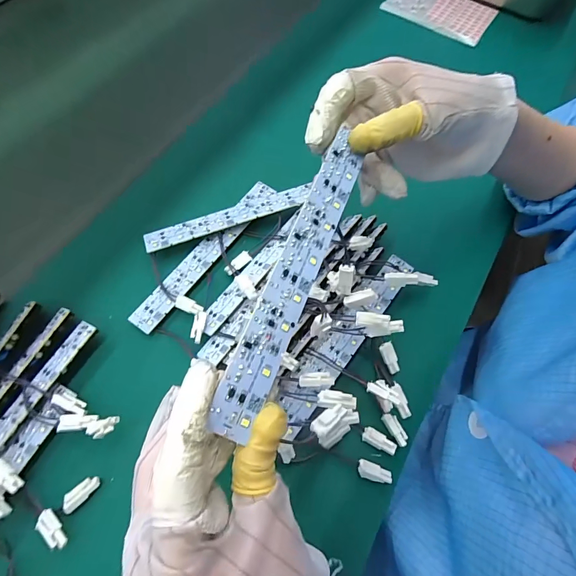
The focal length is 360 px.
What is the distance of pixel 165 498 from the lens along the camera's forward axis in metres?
0.132

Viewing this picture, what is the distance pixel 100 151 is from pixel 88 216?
0.282 feet

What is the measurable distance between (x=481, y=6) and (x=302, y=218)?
632mm

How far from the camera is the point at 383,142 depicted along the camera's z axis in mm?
222

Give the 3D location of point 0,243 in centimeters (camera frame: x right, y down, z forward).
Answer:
(-37.7, -5.9, 47.4)

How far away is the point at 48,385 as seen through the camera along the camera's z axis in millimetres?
281

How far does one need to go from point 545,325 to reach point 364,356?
0.461 feet

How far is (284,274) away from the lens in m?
0.185

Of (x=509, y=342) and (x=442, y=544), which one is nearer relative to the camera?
(x=442, y=544)

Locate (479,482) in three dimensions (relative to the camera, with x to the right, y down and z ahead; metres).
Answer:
(0.121, 0.123, 0.229)

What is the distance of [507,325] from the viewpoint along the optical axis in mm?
318

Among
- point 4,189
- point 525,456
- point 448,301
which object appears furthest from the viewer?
point 4,189

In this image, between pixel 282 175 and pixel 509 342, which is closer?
pixel 509 342

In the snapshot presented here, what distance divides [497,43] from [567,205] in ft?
1.423

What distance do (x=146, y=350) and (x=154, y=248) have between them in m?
0.094

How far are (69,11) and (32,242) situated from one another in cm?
38.9

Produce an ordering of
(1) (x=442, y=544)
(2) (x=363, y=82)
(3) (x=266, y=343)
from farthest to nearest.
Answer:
1. (1) (x=442, y=544)
2. (2) (x=363, y=82)
3. (3) (x=266, y=343)

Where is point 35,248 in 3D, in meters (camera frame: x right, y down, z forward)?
(-0.336, -0.052, 0.483)

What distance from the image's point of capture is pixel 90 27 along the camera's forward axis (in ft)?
1.935

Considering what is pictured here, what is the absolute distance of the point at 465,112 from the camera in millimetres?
222

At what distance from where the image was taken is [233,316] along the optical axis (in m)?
0.324

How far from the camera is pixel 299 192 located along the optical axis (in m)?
0.368

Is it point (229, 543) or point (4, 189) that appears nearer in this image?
point (229, 543)
